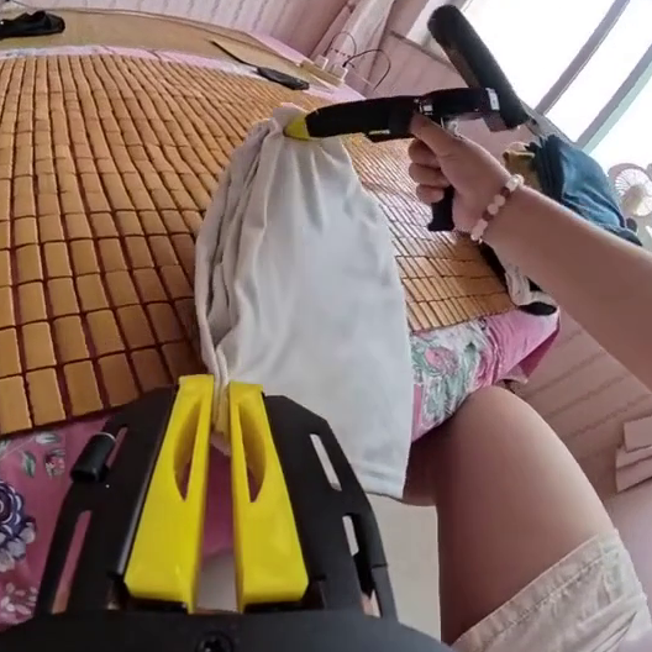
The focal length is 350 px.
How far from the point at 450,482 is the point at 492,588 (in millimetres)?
151

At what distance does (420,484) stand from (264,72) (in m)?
1.148

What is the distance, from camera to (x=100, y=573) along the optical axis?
4.5 cm

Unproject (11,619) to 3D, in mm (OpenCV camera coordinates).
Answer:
(-180, 179, 98)

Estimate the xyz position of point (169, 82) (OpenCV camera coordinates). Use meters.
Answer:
(-0.285, -0.531, 0.590)

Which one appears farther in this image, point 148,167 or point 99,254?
point 148,167

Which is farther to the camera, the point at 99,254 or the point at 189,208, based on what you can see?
the point at 189,208

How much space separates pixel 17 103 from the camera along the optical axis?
13.29 inches

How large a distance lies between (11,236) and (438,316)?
51.5 cm

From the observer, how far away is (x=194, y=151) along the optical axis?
0.455 metres

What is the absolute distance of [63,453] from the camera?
0.526ft

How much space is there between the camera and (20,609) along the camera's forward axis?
0.104m

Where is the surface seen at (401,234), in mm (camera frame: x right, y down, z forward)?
(133, -156, 595)

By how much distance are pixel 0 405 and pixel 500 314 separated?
749 mm

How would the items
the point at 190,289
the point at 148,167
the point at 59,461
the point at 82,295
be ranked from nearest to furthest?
the point at 59,461, the point at 82,295, the point at 190,289, the point at 148,167

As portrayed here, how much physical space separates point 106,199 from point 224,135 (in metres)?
0.289

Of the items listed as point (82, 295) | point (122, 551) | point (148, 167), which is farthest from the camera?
point (148, 167)

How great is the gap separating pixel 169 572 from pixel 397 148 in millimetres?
1159

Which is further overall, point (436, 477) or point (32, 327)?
point (436, 477)

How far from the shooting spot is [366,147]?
838 millimetres

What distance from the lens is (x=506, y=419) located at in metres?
0.416

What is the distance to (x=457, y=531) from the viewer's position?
35.0 cm

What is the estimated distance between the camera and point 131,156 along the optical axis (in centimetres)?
37.8
